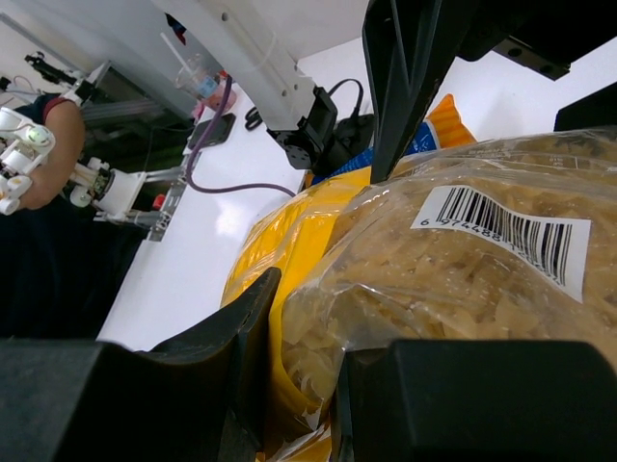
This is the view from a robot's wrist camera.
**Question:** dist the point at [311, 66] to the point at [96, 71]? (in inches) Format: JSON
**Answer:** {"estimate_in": 97}

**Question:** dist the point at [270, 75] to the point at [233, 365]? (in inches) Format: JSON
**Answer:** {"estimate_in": 15}

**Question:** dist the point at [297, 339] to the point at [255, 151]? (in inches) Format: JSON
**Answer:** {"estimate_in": 28}

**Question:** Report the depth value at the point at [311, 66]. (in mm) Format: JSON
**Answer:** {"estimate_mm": 762}

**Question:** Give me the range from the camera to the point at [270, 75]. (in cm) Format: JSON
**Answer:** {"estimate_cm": 39}

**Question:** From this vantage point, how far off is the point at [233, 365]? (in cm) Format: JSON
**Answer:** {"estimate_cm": 8}

